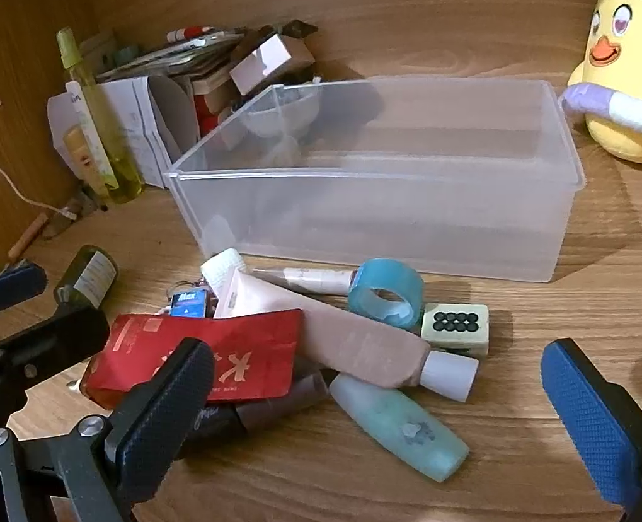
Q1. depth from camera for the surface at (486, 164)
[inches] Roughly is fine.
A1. In this image, the depth of the surface at (486, 164) is roughly 12 inches.

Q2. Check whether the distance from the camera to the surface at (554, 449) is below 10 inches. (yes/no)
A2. Yes.

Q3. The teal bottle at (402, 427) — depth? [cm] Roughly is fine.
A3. In camera coordinates, the teal bottle at (402, 427) has a depth of 15 centimetres.

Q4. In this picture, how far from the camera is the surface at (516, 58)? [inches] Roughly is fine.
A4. From the viewpoint of this photo, the surface at (516, 58) is 14 inches away.

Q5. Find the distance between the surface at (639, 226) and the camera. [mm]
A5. In this image, the depth of the surface at (639, 226) is roughly 211 millimetres.

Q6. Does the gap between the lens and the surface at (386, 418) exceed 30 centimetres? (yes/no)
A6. No.

